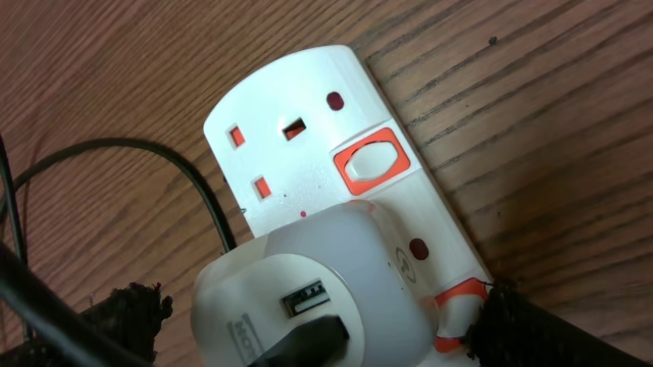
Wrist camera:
Question: how far left-right is the socket at pixel (307, 154) relative to the hand
I need it in mm. Format: JSON Use signs: + is right.
Answer: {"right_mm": -5}

Question: What is the current distance between the fingertips and the plug at pixel (307, 266), in mm? Format: JSON
Answer: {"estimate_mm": 22}

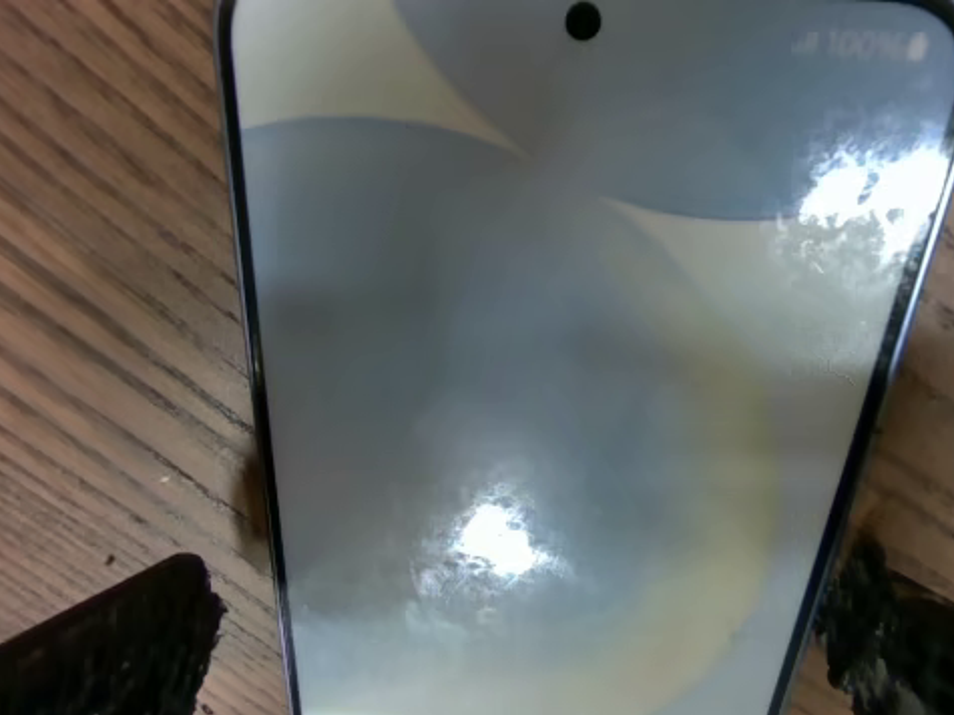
Question: how far left-right is the phone at pixel (575, 364) relative to the hand
I need it in mm. Format: JSON Count right as positive.
Answer: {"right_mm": 5}

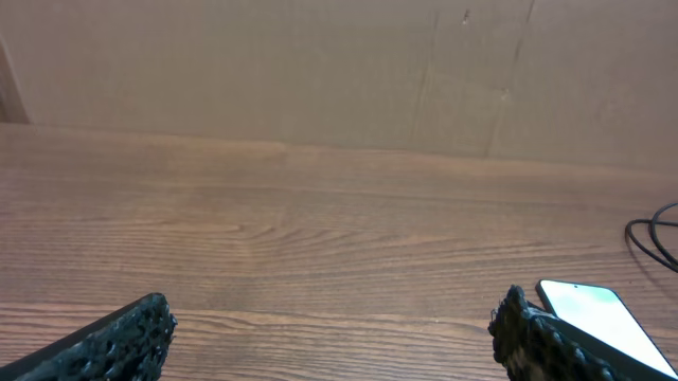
Question: how far left-right is the phone at pixel (599, 318) relative to the hand
I need it in mm. Format: JSON Count right as positive.
Answer: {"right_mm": 237}

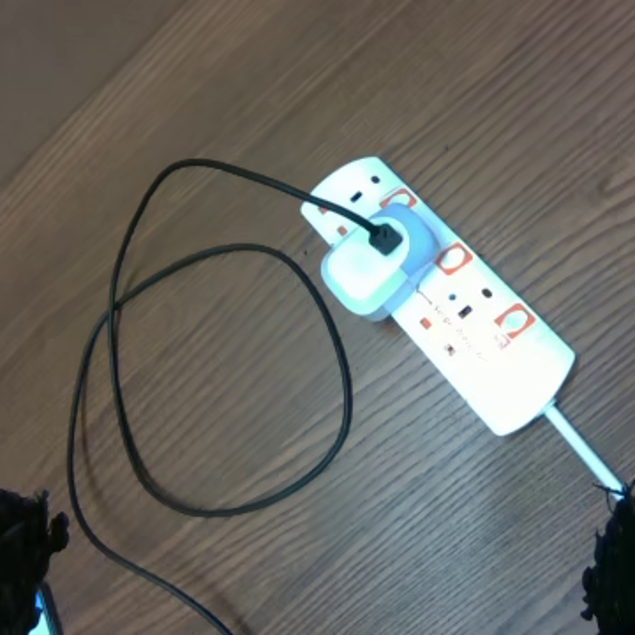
Question: how far left-right is the plug at pixel (371, 268) relative to the hand
I need it in mm. Format: JSON Positive means right.
Answer: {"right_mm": 23}

